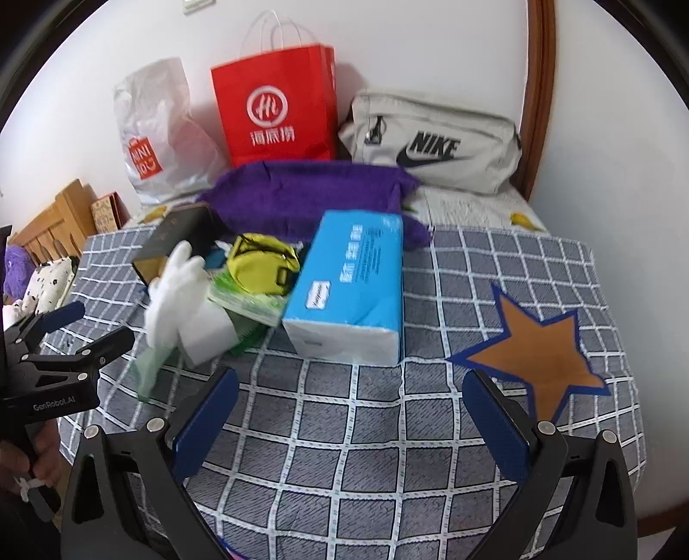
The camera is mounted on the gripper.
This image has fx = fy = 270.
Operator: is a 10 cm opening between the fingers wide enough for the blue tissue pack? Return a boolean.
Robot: true
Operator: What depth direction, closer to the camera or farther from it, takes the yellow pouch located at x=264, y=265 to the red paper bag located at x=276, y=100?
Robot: farther
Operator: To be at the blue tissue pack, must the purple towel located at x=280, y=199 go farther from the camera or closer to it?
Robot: closer
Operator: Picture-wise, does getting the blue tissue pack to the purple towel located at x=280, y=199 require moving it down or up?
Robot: up
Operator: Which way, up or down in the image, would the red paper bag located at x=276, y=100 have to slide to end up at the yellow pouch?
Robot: down
